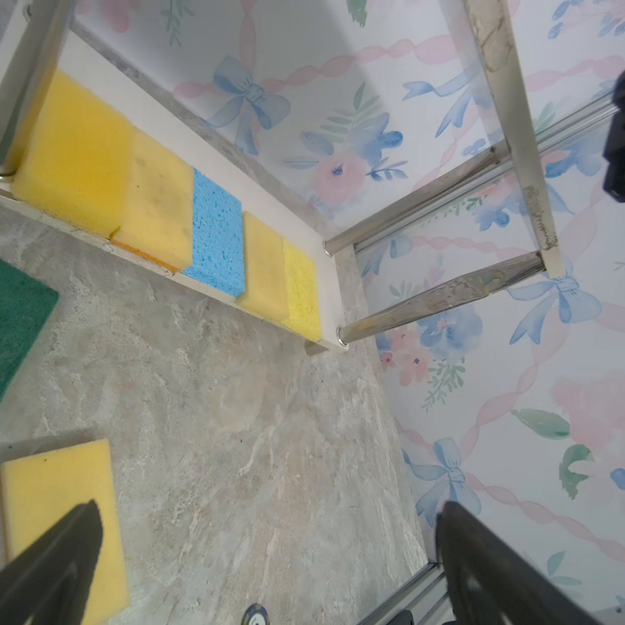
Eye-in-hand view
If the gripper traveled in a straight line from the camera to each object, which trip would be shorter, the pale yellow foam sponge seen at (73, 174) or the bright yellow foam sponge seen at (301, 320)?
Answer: the pale yellow foam sponge
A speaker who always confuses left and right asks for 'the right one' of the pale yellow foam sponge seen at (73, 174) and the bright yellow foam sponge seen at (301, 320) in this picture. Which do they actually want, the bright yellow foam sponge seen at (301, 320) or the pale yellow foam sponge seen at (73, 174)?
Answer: the pale yellow foam sponge
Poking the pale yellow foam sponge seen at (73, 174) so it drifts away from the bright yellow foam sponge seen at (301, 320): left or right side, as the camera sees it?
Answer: right
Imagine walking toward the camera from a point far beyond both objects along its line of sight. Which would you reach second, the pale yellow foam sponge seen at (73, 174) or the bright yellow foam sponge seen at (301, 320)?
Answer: the pale yellow foam sponge
